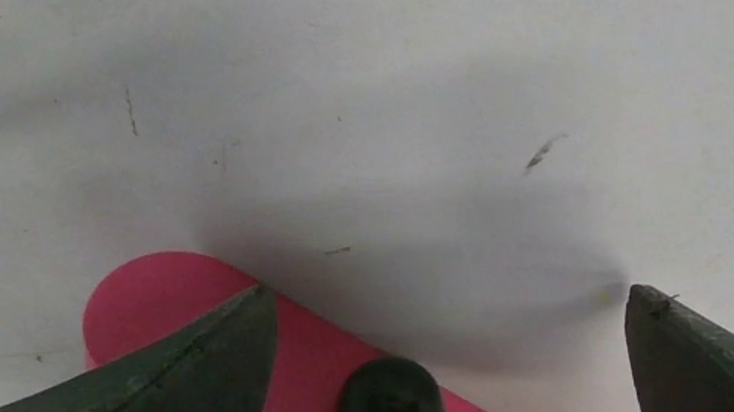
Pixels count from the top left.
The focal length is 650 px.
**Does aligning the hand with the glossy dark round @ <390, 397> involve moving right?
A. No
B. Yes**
A.

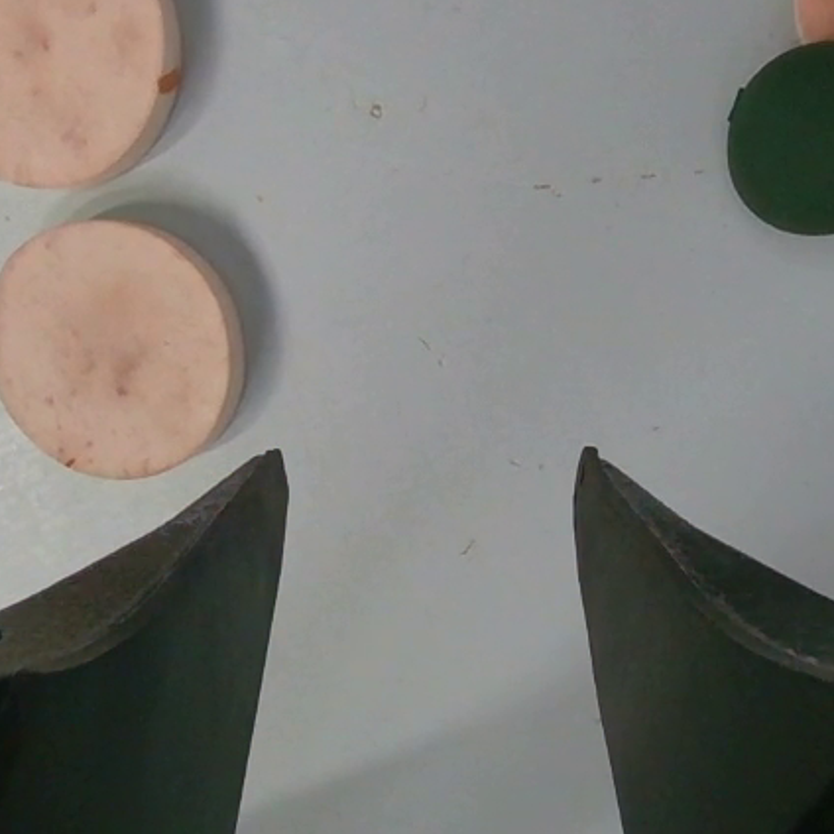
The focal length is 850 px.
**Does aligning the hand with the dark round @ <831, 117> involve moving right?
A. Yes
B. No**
A.

